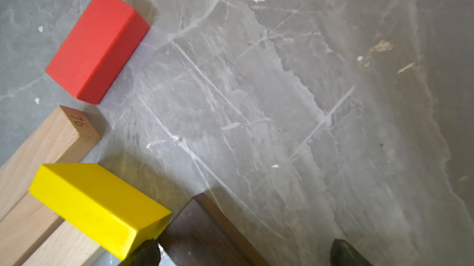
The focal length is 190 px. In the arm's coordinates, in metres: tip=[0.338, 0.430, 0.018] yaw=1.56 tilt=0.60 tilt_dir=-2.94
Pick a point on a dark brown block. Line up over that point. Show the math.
Dark brown block: pixel (219, 253)
Where the gripper would land: (241, 250)
Offset right in the image: about -0.009 m
Offset up in the image: about 0.002 m
Image right, in the arm's axes = (cos(yaw), sin(yaw)) = (cos(1.56), sin(1.56)) = (0.011, 1.000)
Image up, in the arm's axes = (-sin(yaw), cos(yaw)) = (-1.000, 0.011)
Move = offset right * image right + offset up * image up = -0.009 * (0.011, 1.000) + 0.002 * (-1.000, 0.011) = (-0.002, -0.009) m
Goal = tip + move = (0.338, 0.430) + (-0.002, -0.009) = (0.336, 0.421) m
Distance to move = sqrt((-0.002)^2 + (-0.009)^2) = 0.009 m
Already lined up (within 0.02 m)? 0.009 < 0.02, so yes
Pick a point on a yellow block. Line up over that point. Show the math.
Yellow block: pixel (97, 206)
Where the gripper would land: (241, 250)
Offset right in the image: about -0.063 m
Offset up in the image: about 0.021 m
Image right, in the arm's axes = (cos(yaw), sin(yaw)) = (cos(1.56), sin(1.56)) = (0.011, 1.000)
Image up, in the arm's axes = (-sin(yaw), cos(yaw)) = (-1.000, 0.011)
Move = offset right * image right + offset up * image up = -0.063 * (0.011, 1.000) + 0.021 * (-1.000, 0.011) = (-0.022, -0.063) m
Goal = tip + move = (0.338, 0.430) + (-0.022, -0.063) = (0.316, 0.367) m
Distance to move = sqrt((-0.022)^2 + (-0.063)^2) = 0.067 m
Already lined up (within 0.02 m)? 0.067 >= 0.02, so no
